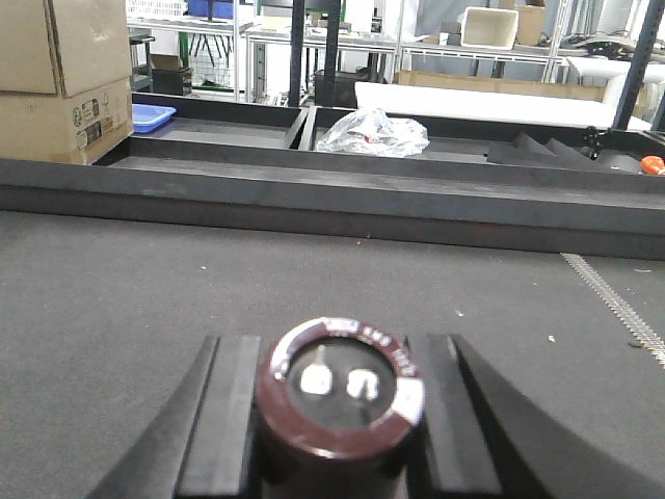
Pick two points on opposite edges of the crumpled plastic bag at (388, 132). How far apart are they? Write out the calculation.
Real span: about 27.8 cm
Endpoints: (330, 128), (427, 136)
Apparent span = sqrt((427 - 330)^2 + (136 - 128)^2) = 97 px
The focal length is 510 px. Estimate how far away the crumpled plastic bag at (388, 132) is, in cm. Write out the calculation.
Depth = focal length * real span / apparent span = 510 * 27.8 / 97 = 146.2 cm
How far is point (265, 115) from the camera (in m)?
1.656
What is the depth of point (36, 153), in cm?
72.3
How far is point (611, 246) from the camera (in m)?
0.743
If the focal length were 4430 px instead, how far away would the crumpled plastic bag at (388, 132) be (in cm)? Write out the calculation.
Depth = focal length * real span / apparent span = 4430 * 27.8 / 97 = 1269.6 cm
